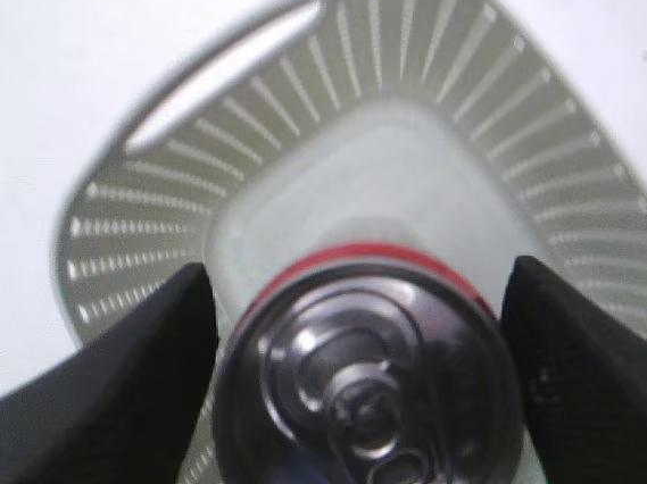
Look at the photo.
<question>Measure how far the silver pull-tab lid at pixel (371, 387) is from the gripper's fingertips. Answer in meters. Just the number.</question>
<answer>0.032</answer>
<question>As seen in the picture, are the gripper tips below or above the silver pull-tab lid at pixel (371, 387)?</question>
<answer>above</answer>
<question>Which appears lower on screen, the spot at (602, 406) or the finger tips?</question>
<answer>the spot at (602, 406)</answer>
